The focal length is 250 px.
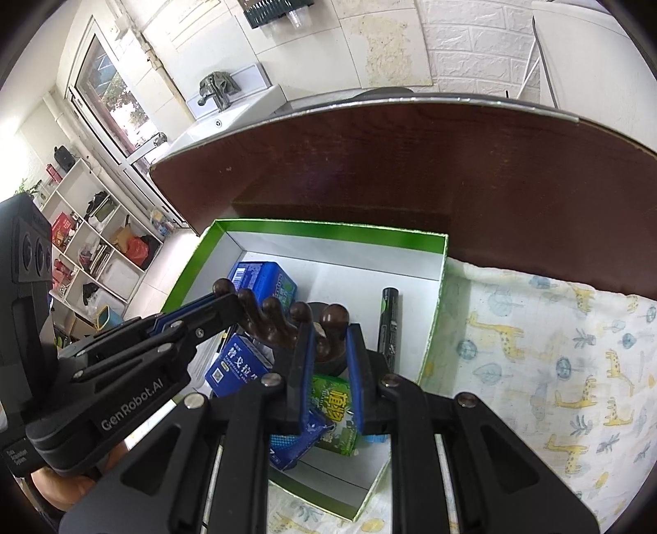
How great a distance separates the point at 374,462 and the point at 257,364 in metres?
0.125

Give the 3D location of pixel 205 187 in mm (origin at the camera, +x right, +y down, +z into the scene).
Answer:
(-157, -102, 276)

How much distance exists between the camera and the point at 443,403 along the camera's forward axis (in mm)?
69

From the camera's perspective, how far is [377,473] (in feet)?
0.494

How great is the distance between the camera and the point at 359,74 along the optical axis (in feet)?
1.706

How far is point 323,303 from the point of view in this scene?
23.6cm

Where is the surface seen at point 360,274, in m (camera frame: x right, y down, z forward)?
(0.031, 0.006, 0.263)

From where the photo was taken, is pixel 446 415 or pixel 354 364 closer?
pixel 446 415

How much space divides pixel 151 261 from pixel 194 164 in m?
2.191

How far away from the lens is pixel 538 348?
0.157m

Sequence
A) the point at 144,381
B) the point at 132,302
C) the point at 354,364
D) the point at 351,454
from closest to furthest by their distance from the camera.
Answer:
the point at 144,381, the point at 354,364, the point at 351,454, the point at 132,302

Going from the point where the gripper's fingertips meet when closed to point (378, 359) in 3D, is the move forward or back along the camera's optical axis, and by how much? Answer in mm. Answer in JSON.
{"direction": "back", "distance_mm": 34}

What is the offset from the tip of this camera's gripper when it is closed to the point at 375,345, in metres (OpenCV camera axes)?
(0.039, 0.032, 0.086)

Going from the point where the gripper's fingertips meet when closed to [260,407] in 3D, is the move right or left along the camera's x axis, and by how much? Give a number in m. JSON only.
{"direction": "left", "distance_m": 0.022}

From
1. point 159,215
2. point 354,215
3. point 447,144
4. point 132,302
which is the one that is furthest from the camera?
point 159,215

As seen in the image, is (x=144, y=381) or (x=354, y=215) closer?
(x=144, y=381)

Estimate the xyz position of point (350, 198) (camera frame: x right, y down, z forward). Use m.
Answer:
(0.016, -0.059, 0.204)

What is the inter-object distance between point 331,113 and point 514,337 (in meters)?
0.230

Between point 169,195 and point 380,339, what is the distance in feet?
1.234

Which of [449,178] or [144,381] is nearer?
[144,381]

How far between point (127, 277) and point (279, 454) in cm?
231.0

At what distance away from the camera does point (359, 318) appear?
0.236 meters

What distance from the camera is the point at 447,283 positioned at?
223 mm

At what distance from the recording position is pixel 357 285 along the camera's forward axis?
10.10 inches

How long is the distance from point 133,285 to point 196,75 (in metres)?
1.885

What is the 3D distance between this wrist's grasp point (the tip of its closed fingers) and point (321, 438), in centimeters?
10.0

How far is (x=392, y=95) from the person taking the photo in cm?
12.2
